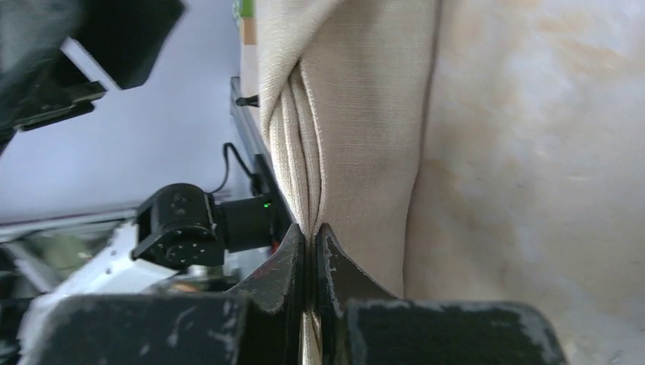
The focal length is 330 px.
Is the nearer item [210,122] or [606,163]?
[606,163]

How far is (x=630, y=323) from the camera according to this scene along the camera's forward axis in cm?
9.6

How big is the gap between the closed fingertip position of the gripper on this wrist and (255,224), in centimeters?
25.1

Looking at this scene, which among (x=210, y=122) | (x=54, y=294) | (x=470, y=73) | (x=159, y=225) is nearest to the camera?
(x=470, y=73)

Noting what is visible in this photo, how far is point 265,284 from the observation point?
81 mm

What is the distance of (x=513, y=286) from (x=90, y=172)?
700mm

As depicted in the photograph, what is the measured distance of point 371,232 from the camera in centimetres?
16.8

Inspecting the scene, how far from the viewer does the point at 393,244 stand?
18.0 centimetres

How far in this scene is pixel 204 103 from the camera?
0.605 metres

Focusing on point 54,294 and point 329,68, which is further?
point 54,294

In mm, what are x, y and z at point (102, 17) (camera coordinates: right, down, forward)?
(-139, -106, 205)

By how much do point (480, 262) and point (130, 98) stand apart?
595 millimetres

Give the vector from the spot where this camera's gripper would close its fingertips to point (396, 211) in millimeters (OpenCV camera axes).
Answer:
(43, -7, 23)

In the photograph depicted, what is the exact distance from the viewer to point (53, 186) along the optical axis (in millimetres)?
596

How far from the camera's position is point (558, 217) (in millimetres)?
111

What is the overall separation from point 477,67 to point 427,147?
45mm

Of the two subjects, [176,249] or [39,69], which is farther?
[176,249]

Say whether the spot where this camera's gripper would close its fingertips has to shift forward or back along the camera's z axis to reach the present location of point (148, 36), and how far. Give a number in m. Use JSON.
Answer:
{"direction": "forward", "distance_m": 0.060}

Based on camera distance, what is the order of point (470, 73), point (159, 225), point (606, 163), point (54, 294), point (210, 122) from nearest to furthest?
point (606, 163), point (470, 73), point (159, 225), point (54, 294), point (210, 122)

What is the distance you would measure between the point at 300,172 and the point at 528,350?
112 millimetres

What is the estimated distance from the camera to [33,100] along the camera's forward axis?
6.41 inches

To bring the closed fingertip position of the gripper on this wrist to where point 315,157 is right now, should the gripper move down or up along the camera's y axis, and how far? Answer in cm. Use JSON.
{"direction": "up", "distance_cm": 3.2}

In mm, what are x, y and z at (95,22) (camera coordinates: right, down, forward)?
(-145, -104, 207)

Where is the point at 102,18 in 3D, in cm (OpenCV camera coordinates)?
(-14.0, -10.5, 20.6)

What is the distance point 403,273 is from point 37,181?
0.679 metres

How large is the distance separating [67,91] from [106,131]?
442 mm

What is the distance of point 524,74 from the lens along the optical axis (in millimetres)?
116
